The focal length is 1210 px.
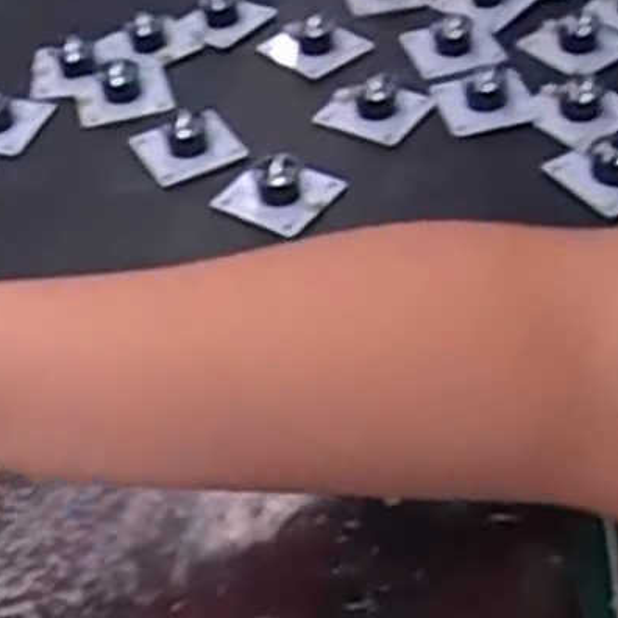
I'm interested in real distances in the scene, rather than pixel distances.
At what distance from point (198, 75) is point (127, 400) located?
303 millimetres

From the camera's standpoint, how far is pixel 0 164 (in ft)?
1.855

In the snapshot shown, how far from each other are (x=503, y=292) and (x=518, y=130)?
24.1cm

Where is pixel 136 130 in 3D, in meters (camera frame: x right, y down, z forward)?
(-0.083, -0.086, 0.582)

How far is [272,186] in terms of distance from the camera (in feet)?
1.721

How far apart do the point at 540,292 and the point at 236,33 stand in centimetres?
34.9

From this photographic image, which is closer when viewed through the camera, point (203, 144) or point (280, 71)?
point (203, 144)

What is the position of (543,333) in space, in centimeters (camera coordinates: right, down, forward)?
(6.5, 0.7, 33.8)

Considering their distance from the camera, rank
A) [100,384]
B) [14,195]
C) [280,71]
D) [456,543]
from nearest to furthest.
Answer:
[100,384] → [456,543] → [14,195] → [280,71]

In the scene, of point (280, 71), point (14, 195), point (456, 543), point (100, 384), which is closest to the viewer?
point (100, 384)

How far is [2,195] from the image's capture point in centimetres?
55.4

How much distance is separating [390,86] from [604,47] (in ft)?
0.407

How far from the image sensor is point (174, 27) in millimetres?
646

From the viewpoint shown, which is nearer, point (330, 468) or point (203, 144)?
point (330, 468)

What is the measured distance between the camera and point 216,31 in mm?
636

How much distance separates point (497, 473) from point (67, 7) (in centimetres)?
45.3

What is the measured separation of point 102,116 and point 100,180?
0.053m

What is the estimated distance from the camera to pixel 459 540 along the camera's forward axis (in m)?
0.412

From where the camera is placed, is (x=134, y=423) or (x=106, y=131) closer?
(x=134, y=423)

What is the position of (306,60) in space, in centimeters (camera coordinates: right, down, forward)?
(-0.1, -12.9, 62.5)

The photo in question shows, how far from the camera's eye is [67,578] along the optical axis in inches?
16.04

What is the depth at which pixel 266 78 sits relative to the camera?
24.20 inches

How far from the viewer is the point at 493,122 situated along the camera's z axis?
0.566 m
